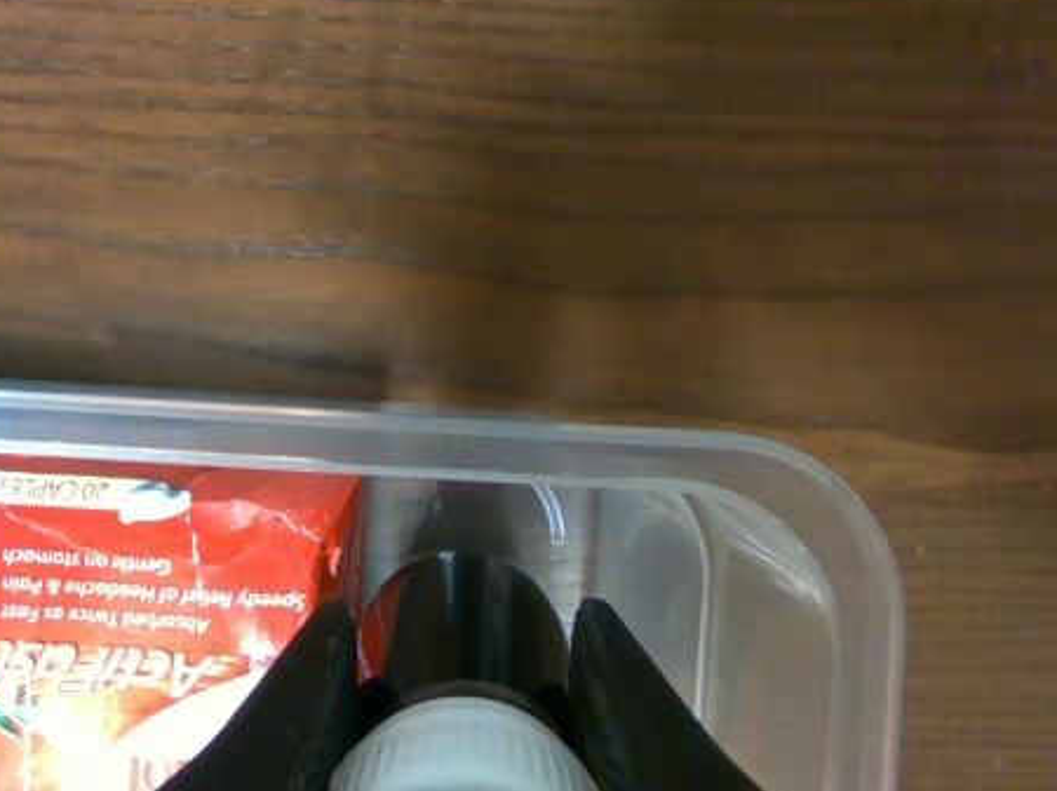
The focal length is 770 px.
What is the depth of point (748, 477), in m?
0.177
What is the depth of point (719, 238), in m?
0.173
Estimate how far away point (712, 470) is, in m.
0.177
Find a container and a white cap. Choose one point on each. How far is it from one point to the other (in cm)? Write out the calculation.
Container: pixel (696, 526), depth ≈ 17.7 cm
White cap: pixel (461, 754), depth ≈ 6.7 cm
Offset in the image plane ≈ 5.4 cm
Depth offset = 17.7 - 6.7 = 11.0 cm
Total distance = √(offset in the image plane² + depth offset²) = √(5.4² + 11.0²) = 12.3 cm
